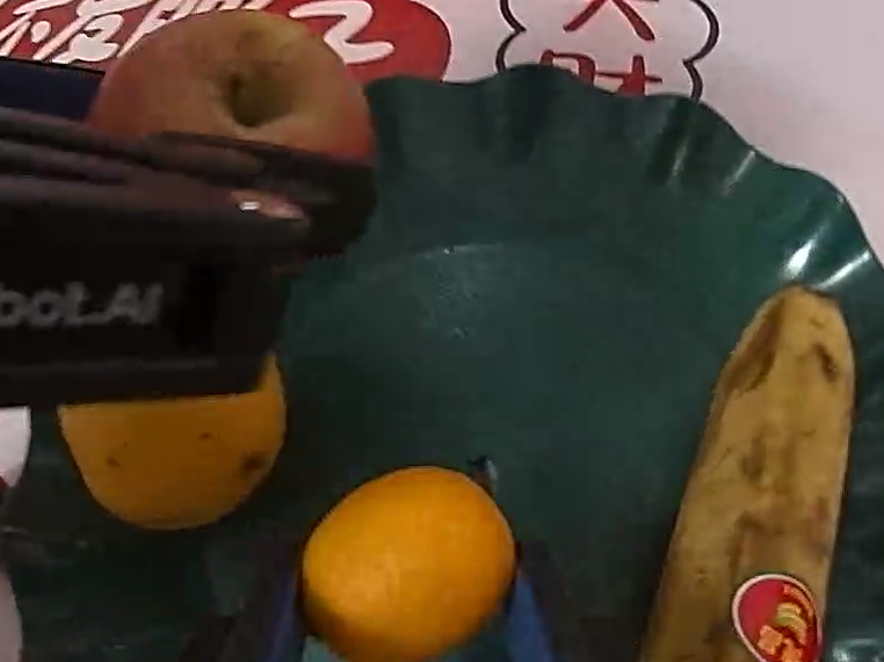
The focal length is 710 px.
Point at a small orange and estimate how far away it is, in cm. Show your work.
Position in the image: (408, 564)
Edge pixels: (363, 484), (446, 650)
Size in the image = √((446 − 363)² + (650 − 484)²) = 186 px
Actual size ≈ 3.0 cm
Depth = focal length × actual size ÷ size in the image = 710 × 3.0 ÷ 186 = 11.5 cm
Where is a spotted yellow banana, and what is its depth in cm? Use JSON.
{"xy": [763, 482], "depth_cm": 12.0}
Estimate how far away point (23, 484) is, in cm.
16.9
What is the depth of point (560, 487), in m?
0.160
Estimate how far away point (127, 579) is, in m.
0.164
